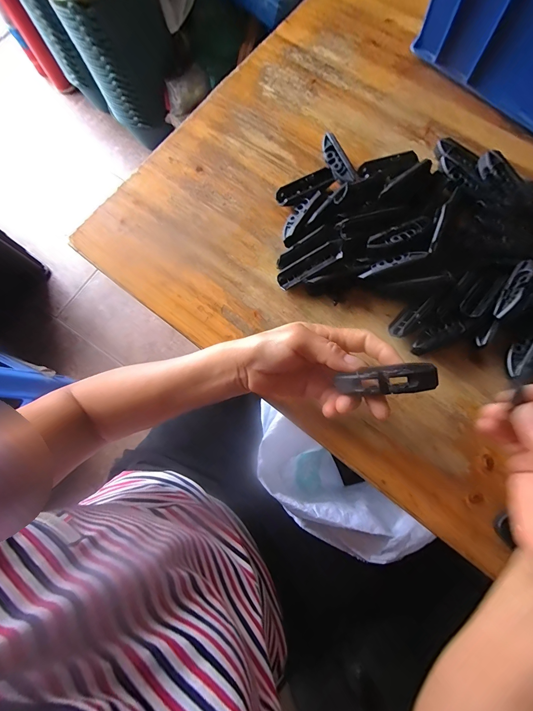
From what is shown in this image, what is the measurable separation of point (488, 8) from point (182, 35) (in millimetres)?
1107

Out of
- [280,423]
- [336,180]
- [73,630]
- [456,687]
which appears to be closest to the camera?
[73,630]

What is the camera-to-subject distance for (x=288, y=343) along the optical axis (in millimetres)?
247

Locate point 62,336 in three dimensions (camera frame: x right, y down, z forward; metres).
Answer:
(-0.771, -0.070, 1.176)

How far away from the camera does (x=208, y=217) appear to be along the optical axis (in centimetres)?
37.0

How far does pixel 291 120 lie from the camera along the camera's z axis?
15.64 inches

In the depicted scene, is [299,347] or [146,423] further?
[146,423]

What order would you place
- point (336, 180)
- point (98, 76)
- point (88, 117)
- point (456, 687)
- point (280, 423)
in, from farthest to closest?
1. point (88, 117)
2. point (98, 76)
3. point (280, 423)
4. point (336, 180)
5. point (456, 687)

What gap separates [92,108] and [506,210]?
1.849 m

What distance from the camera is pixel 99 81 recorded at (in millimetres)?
1104

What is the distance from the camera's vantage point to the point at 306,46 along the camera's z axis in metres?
0.428

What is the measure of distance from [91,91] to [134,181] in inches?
56.31

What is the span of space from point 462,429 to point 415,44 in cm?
48.9

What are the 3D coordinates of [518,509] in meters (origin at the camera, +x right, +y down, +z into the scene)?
(0.174, 0.106, 0.214)

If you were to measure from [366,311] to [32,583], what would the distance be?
34.2 cm

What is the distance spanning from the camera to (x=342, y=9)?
17.45 inches

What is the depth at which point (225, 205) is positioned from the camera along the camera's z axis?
373mm

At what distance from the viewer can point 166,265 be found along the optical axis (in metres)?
0.359

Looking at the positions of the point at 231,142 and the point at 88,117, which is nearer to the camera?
the point at 231,142

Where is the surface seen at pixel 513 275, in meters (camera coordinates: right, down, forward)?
(0.249, -0.081, 0.314)

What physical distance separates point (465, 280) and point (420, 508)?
0.752ft

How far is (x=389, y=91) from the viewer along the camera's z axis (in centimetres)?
40.8

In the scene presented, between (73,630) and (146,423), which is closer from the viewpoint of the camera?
(73,630)
